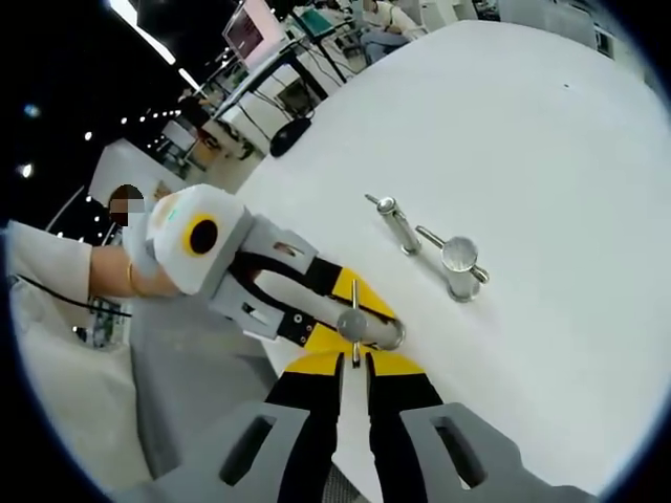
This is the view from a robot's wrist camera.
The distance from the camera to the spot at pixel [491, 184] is 17cm.
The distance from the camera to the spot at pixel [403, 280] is 18cm.
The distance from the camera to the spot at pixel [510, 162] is 16cm.
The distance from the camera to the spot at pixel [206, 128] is 246cm.
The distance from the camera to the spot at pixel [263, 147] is 182cm.
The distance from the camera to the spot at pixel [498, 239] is 15cm.
